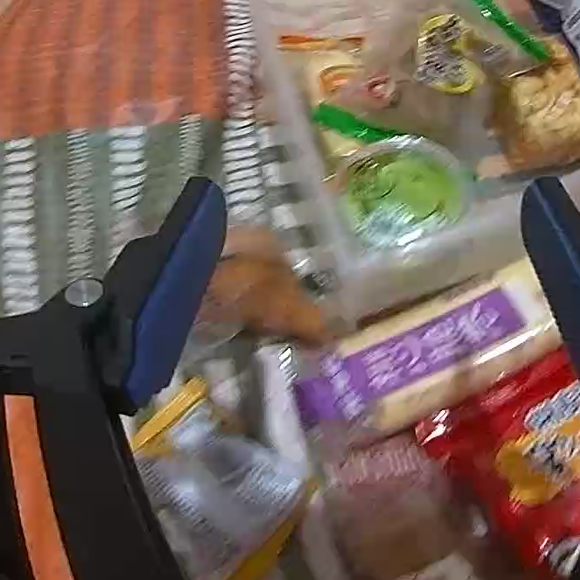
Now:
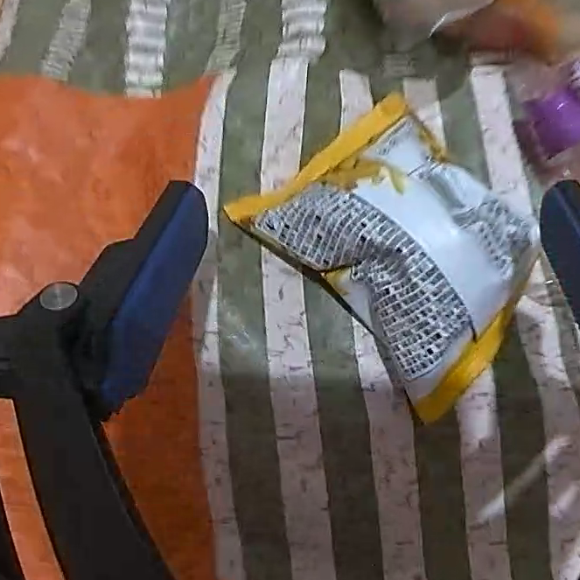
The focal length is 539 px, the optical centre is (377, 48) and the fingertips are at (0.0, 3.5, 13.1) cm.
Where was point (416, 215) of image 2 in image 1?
[191, 485]
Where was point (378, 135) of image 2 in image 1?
[180, 415]
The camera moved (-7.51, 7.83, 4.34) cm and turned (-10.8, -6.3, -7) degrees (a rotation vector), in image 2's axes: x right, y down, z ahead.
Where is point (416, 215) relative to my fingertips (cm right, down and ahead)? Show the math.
Same point in image 1: (191, 485)
Lens distortion: too large to triangulate
Depth by eye ≈ 12.7 cm
Right of the camera ≈ 1.0 cm
Down from the camera ≈ 4.1 cm
From the fingertips = (right, down, depth) - fingertips = (1.0, 4.1, 12.7) - (0.0, 3.5, 13.1) = (1.0, 0.6, -0.4) cm
Between the fingers? yes
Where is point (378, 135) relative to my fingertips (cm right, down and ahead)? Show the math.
Same point in image 1: (180, 415)
Lens distortion: too large to triangulate
Depth by eye ≈ 15.3 cm
Right of the camera = (x - centre x) · depth / focal length = (378 - 377) · 15.3 / 539 = 0.0 cm
Down from the camera = (y - centre y) · depth / focal length = (135 - 48) · 15.3 / 539 = 2.5 cm
From the fingertips = (right, down, depth) - fingertips = (0.0, 2.5, 15.3) - (0.0, 3.5, 13.1) = (0.0, -1.0, 2.2) cm
Between the fingers? no
